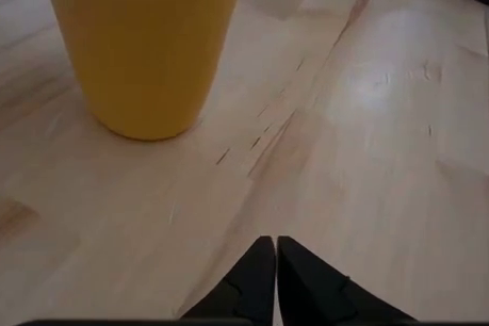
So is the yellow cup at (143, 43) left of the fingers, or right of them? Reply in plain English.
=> The yellow cup at (143, 43)? left.
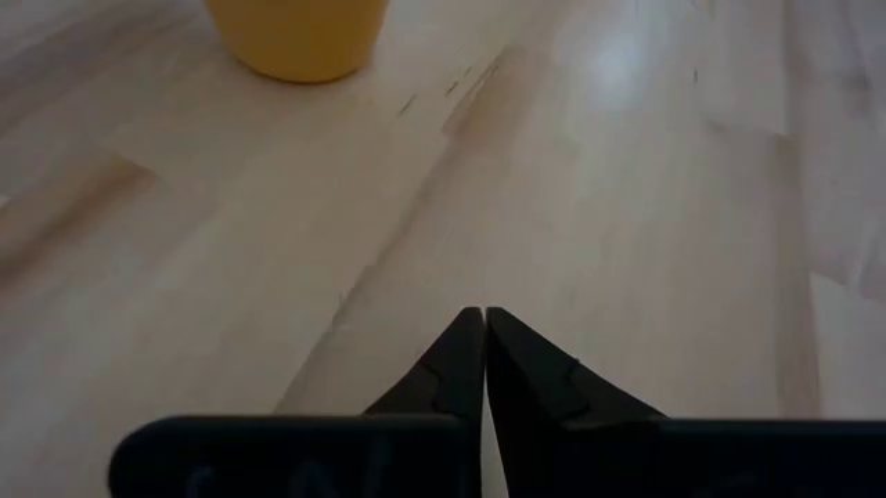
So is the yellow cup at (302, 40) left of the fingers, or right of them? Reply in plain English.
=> The yellow cup at (302, 40)? left.
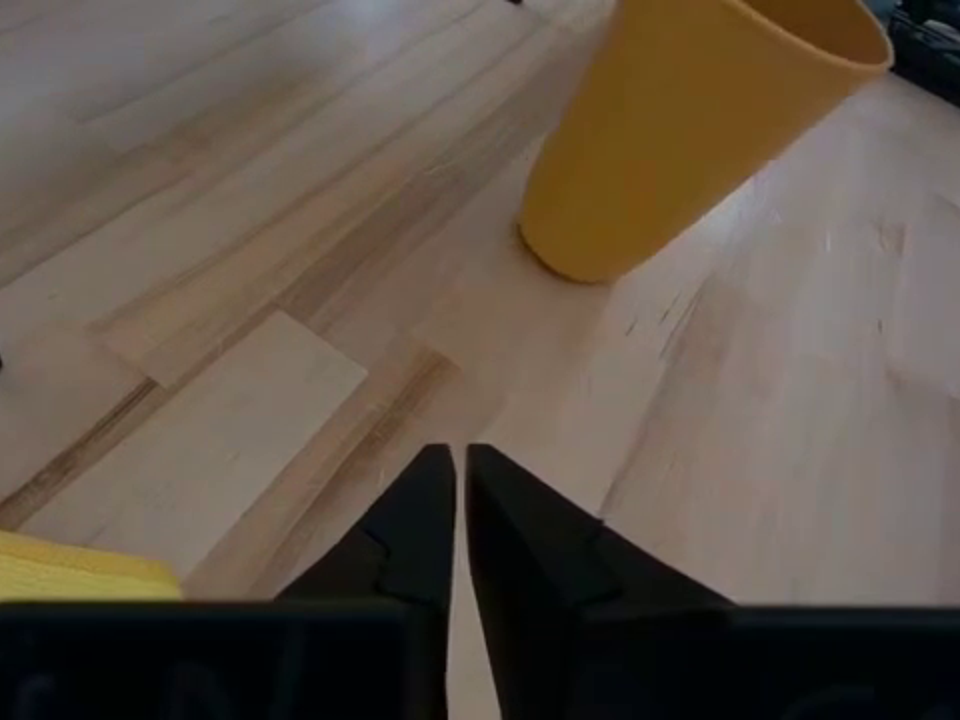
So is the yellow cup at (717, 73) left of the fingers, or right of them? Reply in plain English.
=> The yellow cup at (717, 73)? right.
